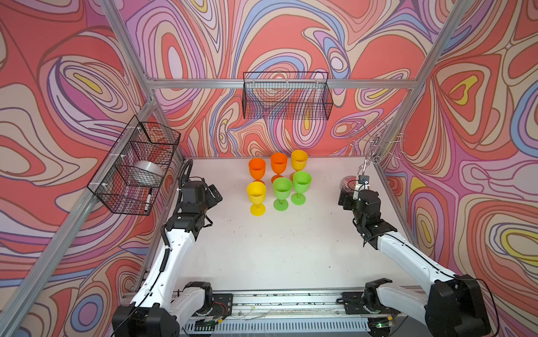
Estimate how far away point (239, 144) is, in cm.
121.4
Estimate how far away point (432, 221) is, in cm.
85.4
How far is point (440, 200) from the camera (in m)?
0.807
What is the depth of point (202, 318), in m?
0.714
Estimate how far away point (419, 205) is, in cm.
93.8
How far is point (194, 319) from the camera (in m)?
0.720
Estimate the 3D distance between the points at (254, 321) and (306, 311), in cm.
18.8
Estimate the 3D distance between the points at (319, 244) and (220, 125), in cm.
78.2
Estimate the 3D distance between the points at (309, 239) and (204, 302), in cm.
48.1
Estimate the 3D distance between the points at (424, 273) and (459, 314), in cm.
8.1
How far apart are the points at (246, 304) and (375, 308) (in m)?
0.447
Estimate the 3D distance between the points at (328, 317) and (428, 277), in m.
0.420
